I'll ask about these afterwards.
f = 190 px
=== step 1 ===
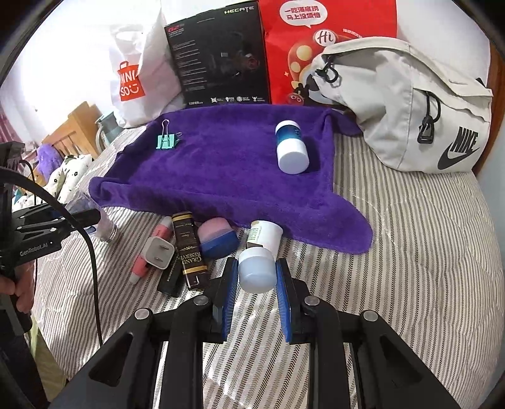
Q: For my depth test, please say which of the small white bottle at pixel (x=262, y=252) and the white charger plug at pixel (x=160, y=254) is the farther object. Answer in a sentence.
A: Comparing the white charger plug at pixel (x=160, y=254) and the small white bottle at pixel (x=262, y=252), the more distant object is the white charger plug.
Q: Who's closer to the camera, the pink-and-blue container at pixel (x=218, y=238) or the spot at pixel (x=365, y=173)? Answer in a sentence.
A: Between the pink-and-blue container at pixel (x=218, y=238) and the spot at pixel (x=365, y=173), the one closer to the camera is the pink-and-blue container at pixel (x=218, y=238).
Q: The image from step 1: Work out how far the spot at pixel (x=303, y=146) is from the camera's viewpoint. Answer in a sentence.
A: The camera's distance to the spot at pixel (x=303, y=146) comes out to 20.9 cm.
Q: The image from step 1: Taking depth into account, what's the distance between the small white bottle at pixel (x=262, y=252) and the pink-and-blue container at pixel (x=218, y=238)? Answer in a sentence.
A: The pink-and-blue container at pixel (x=218, y=238) lies at a distance from the small white bottle at pixel (x=262, y=252) of about 7.2 cm.
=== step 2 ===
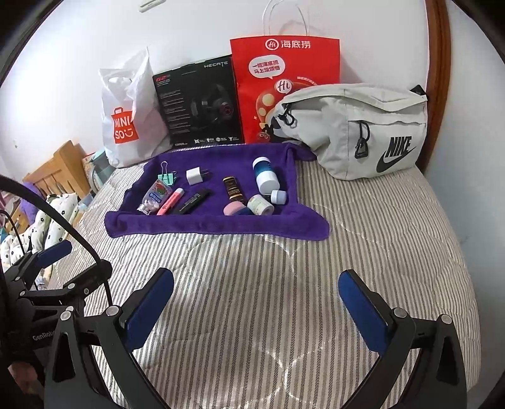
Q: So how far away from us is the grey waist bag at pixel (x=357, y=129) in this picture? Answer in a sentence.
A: The grey waist bag at pixel (x=357, y=129) is at a depth of 27.2 cm.
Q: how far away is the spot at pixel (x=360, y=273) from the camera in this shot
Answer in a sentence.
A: The camera depth at the spot at pixel (x=360, y=273) is 22.8 cm.
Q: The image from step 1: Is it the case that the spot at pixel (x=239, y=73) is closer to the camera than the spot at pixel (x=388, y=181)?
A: No
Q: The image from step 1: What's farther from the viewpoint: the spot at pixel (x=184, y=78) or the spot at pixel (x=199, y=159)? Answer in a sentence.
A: Checking the spot at pixel (x=184, y=78) against the spot at pixel (x=199, y=159), the farther from the camera turns out to be the spot at pixel (x=184, y=78).
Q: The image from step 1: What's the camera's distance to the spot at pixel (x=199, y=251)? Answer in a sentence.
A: The depth of the spot at pixel (x=199, y=251) is 17.3 cm.
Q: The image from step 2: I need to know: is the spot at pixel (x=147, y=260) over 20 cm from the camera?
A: Yes
